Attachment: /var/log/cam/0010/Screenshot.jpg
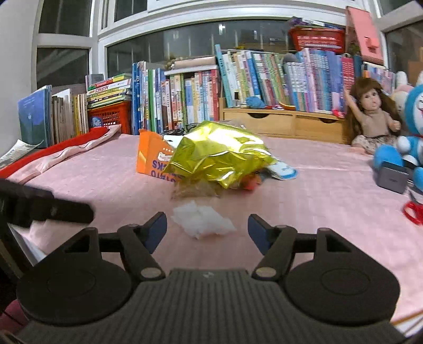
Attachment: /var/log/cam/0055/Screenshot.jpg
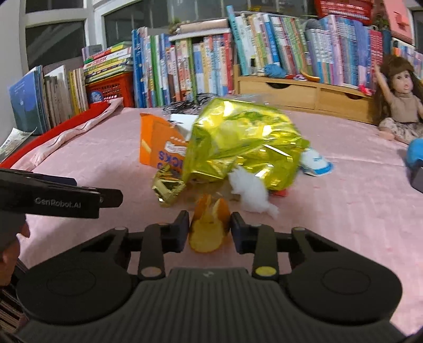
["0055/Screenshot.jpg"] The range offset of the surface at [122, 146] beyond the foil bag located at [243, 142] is 15.0 centimetres.
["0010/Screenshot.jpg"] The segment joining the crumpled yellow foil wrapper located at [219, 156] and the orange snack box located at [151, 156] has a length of 13.6 centimetres.
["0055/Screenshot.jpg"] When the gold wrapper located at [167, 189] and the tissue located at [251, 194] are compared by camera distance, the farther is the gold wrapper.
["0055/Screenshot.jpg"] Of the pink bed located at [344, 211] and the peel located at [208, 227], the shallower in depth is the peel.
